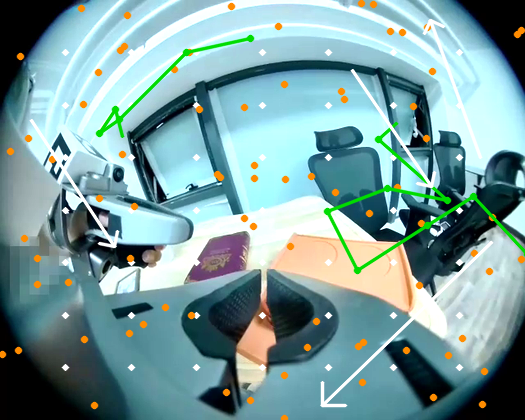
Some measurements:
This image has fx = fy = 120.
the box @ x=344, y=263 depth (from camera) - 8 inches
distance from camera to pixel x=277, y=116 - 34 inches
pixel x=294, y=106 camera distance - 33 inches
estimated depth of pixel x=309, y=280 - 3 inches
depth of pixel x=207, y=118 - 31 inches
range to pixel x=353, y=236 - 13 inches
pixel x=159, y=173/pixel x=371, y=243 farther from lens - pixel x=159, y=173
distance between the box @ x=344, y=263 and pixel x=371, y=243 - 3 inches
